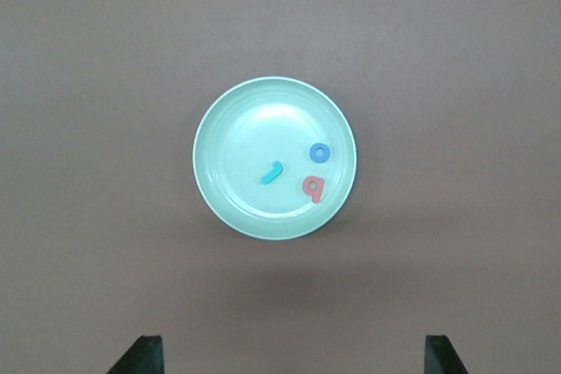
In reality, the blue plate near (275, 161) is 19.7 cm wide.
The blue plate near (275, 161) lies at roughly 55.2 cm from the camera.
